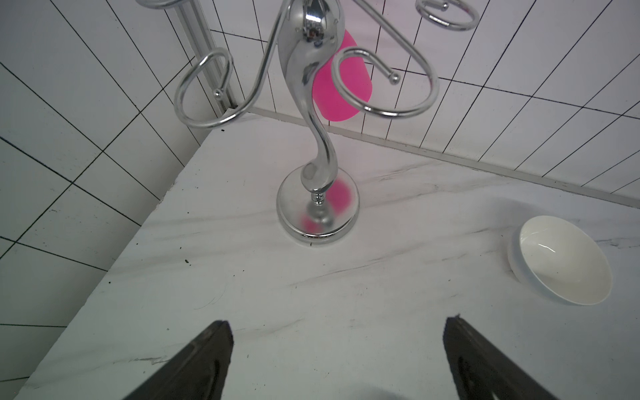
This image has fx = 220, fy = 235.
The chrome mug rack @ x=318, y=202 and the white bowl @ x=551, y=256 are 379 mm apart.
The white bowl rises 59 mm from the work surface.
